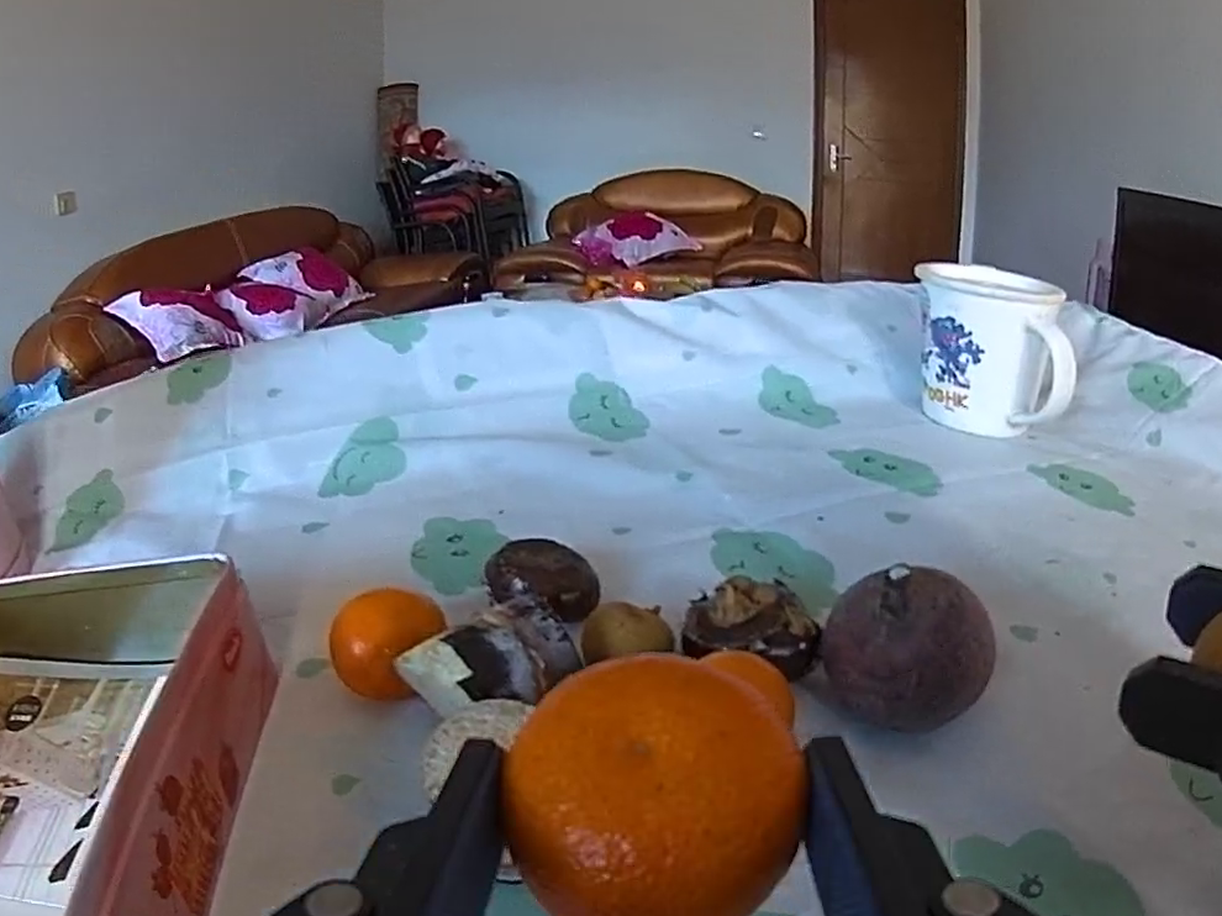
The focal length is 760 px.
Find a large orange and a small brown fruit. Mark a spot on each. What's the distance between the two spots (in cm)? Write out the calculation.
Large orange: at (657, 777), depth ≈ 9.9 cm
Small brown fruit: at (526, 570), depth ≈ 25.6 cm
Offset across the image ≈ 5.1 cm
Depth offset = 25.6 − 9.9 = 15.7 cm
Distance = √(offset across the image² + depth offset²) = √(5.1² + 15.7²) = 16.5 cm
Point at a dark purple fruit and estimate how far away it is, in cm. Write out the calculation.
Position in the image: (910, 643)
Edge pixels: (899, 730), (919, 567)
Size in pixels = √((919 − 899)² + (730 − 567)²) = 164 px
True size ≈ 4.6 cm
Depth = focal length × true size ÷ size in pixels = 760 × 4.6 ÷ 164 = 21.3 cm
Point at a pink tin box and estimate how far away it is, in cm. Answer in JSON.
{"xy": [149, 872], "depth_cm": 13.3}
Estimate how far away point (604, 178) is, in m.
3.961
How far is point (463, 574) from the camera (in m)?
0.296
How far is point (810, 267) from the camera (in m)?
3.360
